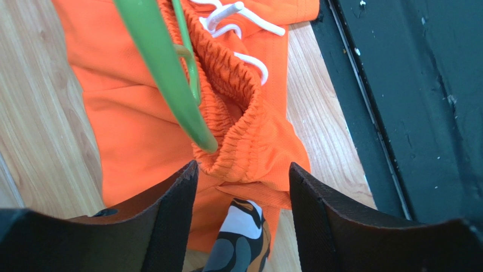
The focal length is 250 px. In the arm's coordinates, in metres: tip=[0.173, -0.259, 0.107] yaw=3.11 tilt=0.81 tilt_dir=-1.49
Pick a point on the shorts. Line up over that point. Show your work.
Shorts: at (130, 119)
Spot straight below the gripper: (249, 159)
Error right in the picture: about -0.124 m
Error up in the picture: about 0.030 m
Picture right, in the arm's axes = (cos(yaw), sin(yaw)) = (cos(3.11), sin(3.11)) = (-1.000, 0.032)
Picture up, in the arm's axes = (-sin(yaw), cos(yaw)) = (-0.032, -1.000)
Move = error right * picture right + error up * picture up = -0.124 * (-1.000, 0.032) + 0.030 * (-0.032, -1.000) = (0.123, -0.034) m
Goal = tip + move = (0.173, -0.259) + (0.123, -0.034) = (0.296, -0.293) m
Distance to move = sqrt(0.123^2 + (-0.034)^2) = 0.128 m
Already lined up (within 0.02 m)? 0.128 >= 0.02, so no
